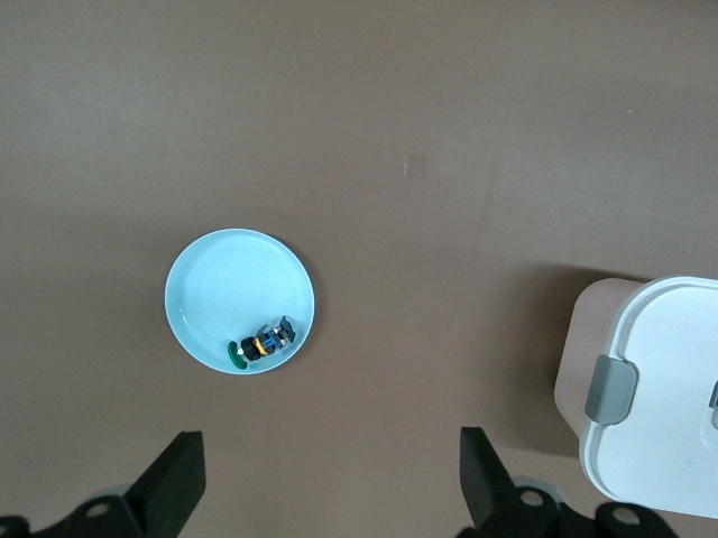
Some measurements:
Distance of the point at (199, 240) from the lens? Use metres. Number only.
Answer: 0.53
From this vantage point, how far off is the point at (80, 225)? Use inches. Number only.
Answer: 21
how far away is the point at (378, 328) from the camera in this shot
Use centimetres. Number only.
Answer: 56
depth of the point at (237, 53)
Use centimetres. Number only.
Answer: 51
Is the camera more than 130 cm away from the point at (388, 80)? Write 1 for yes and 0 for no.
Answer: 0
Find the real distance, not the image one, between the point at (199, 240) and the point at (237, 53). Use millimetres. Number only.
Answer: 227
